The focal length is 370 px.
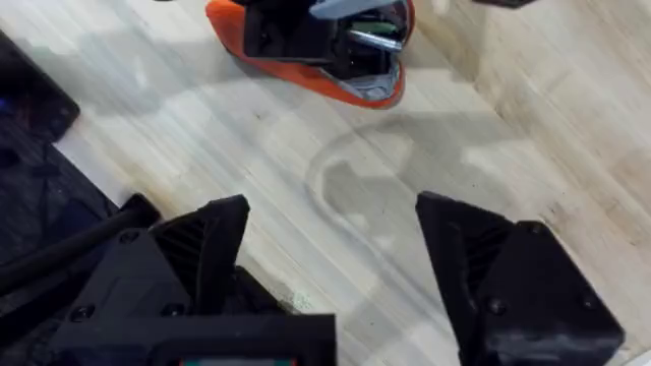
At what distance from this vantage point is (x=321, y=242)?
500mm

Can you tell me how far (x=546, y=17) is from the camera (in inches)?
16.40

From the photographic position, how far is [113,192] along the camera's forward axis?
521mm

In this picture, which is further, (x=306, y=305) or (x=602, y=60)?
(x=306, y=305)

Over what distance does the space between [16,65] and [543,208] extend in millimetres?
696

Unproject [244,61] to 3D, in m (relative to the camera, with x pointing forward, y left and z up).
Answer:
(0.466, 0.107, 0.146)

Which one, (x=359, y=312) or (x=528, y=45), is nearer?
(x=528, y=45)

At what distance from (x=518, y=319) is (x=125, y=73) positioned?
52.9 cm

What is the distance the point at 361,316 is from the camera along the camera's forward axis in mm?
514

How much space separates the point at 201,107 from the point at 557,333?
1.528ft

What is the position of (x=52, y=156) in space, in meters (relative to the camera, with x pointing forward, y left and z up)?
(1.486, 1.110, 0.087)

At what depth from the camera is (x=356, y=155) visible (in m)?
0.47

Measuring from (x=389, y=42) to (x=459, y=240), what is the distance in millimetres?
299

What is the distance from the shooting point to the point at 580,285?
11.3 centimetres

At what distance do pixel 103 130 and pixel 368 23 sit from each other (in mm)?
379

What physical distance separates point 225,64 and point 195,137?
103 millimetres

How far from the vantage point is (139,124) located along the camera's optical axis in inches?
19.59

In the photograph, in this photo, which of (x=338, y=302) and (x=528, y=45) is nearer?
(x=528, y=45)

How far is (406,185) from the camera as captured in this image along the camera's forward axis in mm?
472

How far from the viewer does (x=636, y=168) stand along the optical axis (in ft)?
1.43

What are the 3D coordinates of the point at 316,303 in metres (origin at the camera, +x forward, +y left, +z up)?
(0.518, 0.018, -0.175)
